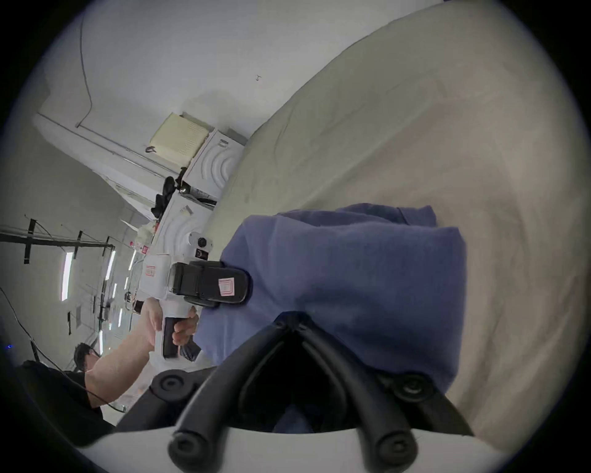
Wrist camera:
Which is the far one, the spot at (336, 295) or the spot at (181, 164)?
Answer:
The spot at (181, 164)
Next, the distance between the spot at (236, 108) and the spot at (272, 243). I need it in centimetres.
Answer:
~146.5 cm
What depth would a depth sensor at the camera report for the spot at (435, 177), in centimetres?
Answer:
~7.9 cm
